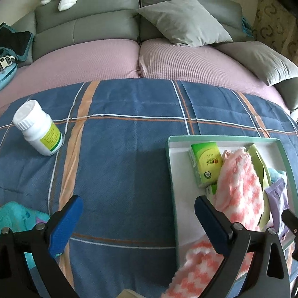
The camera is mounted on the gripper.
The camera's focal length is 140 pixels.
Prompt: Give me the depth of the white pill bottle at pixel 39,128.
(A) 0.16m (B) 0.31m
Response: (A) 0.16m

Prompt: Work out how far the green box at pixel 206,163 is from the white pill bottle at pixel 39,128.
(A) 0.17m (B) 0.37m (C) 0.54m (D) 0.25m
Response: (D) 0.25m

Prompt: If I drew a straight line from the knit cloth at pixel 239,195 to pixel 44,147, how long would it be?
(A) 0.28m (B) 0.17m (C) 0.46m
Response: (A) 0.28m

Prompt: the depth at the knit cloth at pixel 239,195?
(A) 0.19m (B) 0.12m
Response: (B) 0.12m

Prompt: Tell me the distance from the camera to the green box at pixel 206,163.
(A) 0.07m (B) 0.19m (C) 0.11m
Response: (B) 0.19m

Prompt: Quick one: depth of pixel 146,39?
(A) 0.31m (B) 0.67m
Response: (B) 0.67m

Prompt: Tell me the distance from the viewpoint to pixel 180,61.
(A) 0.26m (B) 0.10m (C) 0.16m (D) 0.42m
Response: (D) 0.42m

